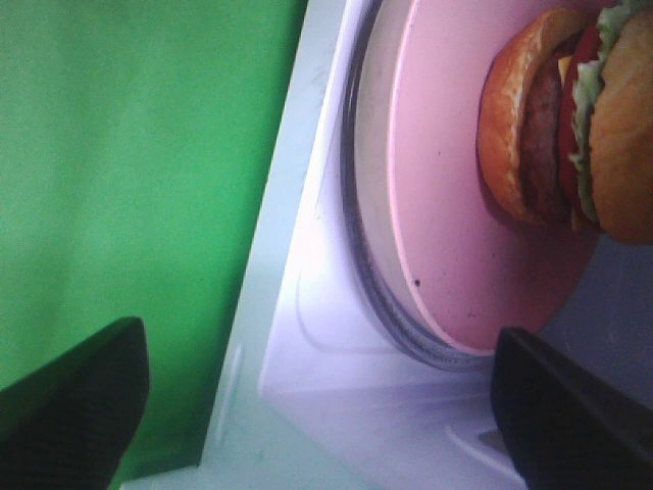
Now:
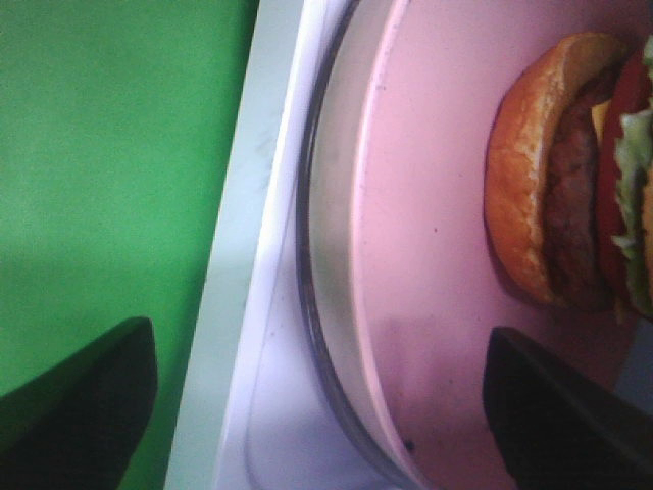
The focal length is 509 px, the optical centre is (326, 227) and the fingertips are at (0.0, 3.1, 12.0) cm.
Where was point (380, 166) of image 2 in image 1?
[406, 94]
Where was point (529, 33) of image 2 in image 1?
[518, 6]
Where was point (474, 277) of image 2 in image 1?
[467, 195]
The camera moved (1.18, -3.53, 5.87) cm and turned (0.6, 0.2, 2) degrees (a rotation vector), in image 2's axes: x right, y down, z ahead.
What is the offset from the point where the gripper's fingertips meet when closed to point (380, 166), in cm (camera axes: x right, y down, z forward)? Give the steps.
In image 1: (406, 94)
Lens distortion: small
Without the rotation = (406, 94) rotated by (-0.6, -0.2, -2) degrees = (399, 97)
Disparity in y = 97 - 166 = -69 px
Pixels from centre = 97 - 227 = -130 px
Depth = (focal length × move down - pixels from centre × move ahead) / disparity = (509 × (-3.53) - (-130) × 5.87) / (-69) = (-1796.77 - (-763.1)) / (-69) = -1033.67 / (-69) = 15.0 cm
Right of the camera = (x - centre x) × depth / focal length = (380 - 326) × 15.0 / 509 = 1.6 cm
Down from the camera = (y - centre y) × depth / focal length = (166 - 227) × 15.0 / 509 = -1.8 cm
Offset = (right, down, depth) - fingertips = (1.6, -1.8, 15.0) - (0.0, 3.1, 12.0) = (1.6, -4.9, 3.0) cm
Between the fingers? no
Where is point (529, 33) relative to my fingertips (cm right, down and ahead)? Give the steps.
In image 1: (518, 6)
Lens distortion: small, but the shift is too small to rely on once the turn is undone
Depth ≈ 20.4 cm
Right of the camera ≈ 8.0 cm
Down from the camera ≈ -7.7 cm
Offset = (right, down, depth) - fingertips = (8.0, -7.7, 20.4) - (0.0, 3.1, 12.0) = (8.0, -10.8, 8.4) cm
Between the fingers? no
